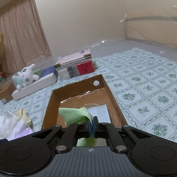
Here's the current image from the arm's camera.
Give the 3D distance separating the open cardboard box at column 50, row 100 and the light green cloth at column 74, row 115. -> 24 centimetres.
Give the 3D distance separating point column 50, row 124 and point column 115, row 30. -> 160 centimetres.
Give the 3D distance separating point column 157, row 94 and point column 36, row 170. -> 41 centimetres.
